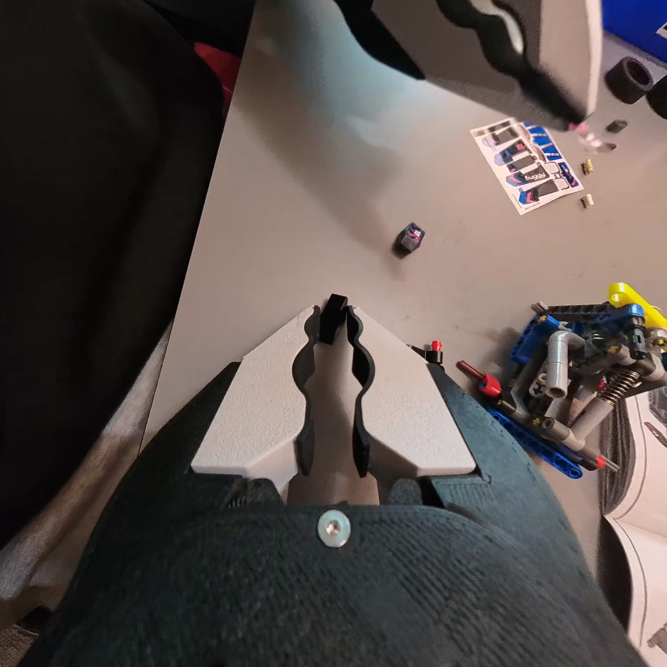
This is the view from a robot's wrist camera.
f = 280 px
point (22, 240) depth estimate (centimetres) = 10.3
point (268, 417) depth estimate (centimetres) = 7.5
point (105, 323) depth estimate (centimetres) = 12.9
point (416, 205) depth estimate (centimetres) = 19.2
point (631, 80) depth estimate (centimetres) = 27.3
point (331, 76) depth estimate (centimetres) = 20.0
